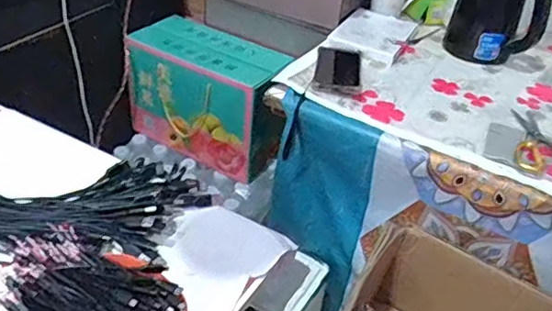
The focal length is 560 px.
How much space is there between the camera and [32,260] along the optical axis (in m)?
0.54

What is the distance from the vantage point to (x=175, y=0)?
1240mm

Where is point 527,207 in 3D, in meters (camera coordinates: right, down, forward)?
(0.341, 0.071, 0.758)

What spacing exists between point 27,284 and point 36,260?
2.6 cm

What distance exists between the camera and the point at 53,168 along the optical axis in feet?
2.44

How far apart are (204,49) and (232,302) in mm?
701

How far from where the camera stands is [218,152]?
1.18m

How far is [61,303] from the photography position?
1.649 feet

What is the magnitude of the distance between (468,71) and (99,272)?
766 millimetres

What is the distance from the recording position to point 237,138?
3.727 ft

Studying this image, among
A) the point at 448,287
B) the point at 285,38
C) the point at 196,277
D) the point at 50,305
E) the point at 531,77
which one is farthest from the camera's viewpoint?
the point at 285,38

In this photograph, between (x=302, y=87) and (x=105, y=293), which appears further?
(x=302, y=87)

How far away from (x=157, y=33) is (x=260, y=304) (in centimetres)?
59.8

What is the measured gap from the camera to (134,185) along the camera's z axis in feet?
2.26

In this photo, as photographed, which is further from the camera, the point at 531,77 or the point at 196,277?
the point at 531,77

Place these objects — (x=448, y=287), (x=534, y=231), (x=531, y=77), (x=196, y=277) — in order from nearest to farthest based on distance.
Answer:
(x=196, y=277) < (x=534, y=231) < (x=448, y=287) < (x=531, y=77)

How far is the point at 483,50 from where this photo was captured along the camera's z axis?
1044 mm

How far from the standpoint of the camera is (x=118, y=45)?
115.2 centimetres

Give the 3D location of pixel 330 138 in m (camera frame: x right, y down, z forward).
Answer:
(0.085, -0.027, 0.878)

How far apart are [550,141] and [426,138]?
0.20 meters

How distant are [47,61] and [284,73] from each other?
427mm

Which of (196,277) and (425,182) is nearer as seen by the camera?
(196,277)

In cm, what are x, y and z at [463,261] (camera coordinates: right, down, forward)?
(28.5, 16.2, 84.9)
